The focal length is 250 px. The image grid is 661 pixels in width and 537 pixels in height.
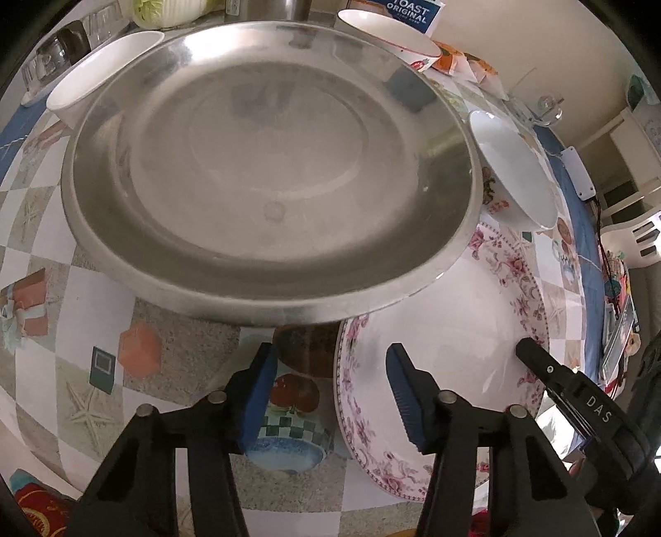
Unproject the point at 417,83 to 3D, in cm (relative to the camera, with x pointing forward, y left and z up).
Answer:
(13.7, -6.6, 15.1)

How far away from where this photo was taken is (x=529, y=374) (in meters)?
0.147

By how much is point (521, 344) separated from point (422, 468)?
0.395 ft

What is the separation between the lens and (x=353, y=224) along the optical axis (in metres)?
0.124

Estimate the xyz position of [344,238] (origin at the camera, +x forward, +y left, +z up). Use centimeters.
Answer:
(12.1, -0.7, 2.2)

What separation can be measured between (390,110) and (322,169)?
0.090 metres

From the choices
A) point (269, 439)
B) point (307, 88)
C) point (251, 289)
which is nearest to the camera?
point (251, 289)

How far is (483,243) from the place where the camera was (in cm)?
15.5

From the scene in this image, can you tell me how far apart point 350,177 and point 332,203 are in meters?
0.021

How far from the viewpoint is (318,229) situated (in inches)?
4.67

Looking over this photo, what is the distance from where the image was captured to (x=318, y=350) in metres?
0.133

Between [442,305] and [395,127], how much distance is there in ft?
0.427

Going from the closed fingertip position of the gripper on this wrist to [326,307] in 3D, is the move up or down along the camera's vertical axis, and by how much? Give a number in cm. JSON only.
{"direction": "up", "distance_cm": 2.8}

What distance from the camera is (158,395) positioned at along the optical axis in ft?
0.341

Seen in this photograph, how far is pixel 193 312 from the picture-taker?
0.211ft

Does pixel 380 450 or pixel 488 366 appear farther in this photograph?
pixel 488 366

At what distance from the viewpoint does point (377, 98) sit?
15.5cm

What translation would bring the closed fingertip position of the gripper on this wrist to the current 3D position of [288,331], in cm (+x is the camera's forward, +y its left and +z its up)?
(0.2, 2.2, 0.9)

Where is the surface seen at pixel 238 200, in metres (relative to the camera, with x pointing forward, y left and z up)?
(0.110, 0.043, 0.039)

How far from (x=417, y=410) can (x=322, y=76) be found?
0.220m

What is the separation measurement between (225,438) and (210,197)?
102 mm

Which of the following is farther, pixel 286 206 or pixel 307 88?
pixel 307 88

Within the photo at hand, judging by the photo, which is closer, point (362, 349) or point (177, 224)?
point (177, 224)

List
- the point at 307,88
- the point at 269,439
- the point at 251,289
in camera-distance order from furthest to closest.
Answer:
the point at 307,88, the point at 269,439, the point at 251,289

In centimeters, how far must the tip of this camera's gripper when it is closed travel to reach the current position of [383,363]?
3.2

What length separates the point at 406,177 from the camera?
145 millimetres

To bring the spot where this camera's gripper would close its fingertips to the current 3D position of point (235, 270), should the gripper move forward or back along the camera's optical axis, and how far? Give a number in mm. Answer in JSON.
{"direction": "back", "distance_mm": 34}
